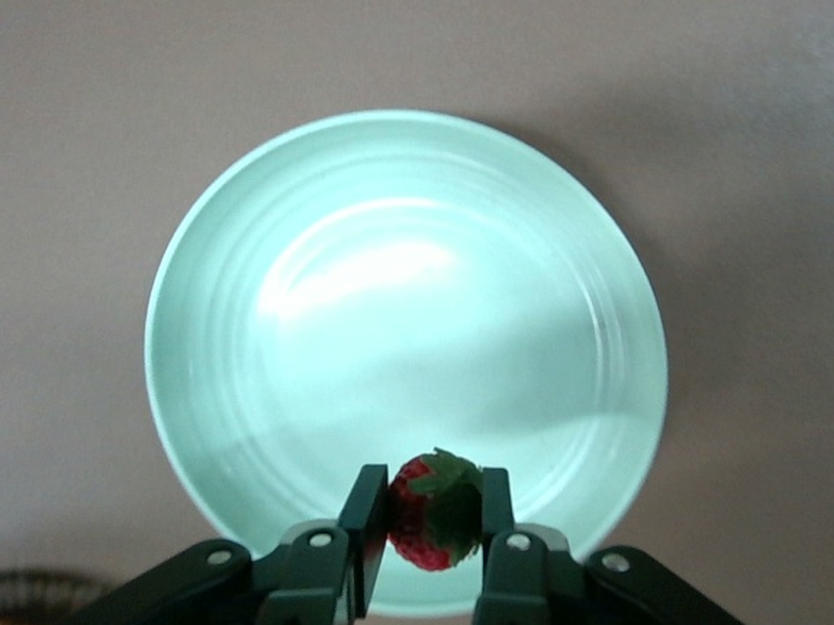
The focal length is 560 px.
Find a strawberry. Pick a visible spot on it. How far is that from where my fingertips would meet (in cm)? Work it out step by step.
Where the fingertips would meet: at (433, 520), depth ≈ 16.4 cm
Strawberry: at (434, 511), depth ≈ 14.3 cm
Ahead = object depth - fingertip depth = 14.3 - 16.4 = -2.1 cm
Right of the fingertips ≈ 0.2 cm
Down from the fingertips ≈ -1.1 cm
Distance = √(ahead² + right² + down²) = √((-2.1)² + 0.2² + (-1.1)²) = 2.4 cm
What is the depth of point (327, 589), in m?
0.096
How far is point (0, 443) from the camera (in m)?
0.259
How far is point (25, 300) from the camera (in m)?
0.244
